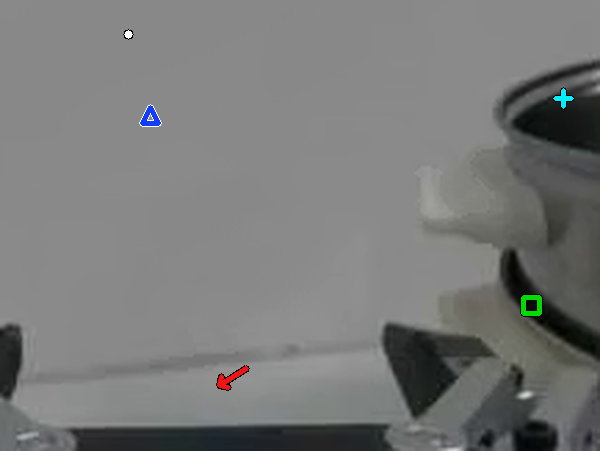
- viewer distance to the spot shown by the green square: 38.4 cm.
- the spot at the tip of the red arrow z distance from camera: 66.7 cm.
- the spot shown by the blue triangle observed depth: 65.4 cm.
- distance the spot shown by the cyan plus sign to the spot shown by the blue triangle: 31.2 cm.
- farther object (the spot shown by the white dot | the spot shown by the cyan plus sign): The spot shown by the white dot.
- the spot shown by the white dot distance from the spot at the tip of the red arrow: 26.0 cm.
